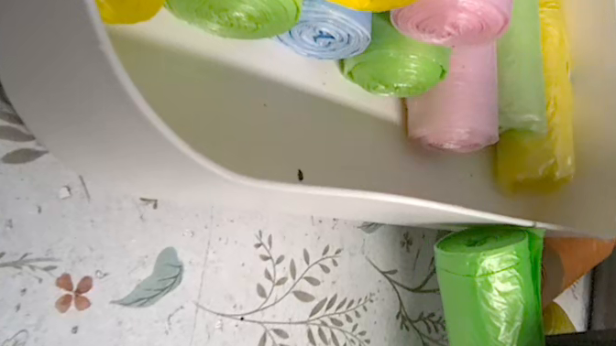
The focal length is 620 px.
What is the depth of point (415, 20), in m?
0.25
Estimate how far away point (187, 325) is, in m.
0.23
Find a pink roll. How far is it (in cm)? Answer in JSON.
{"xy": [451, 117], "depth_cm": 31.9}
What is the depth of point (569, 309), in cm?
49.9
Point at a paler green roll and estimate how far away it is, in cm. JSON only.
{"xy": [488, 258], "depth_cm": 26.1}
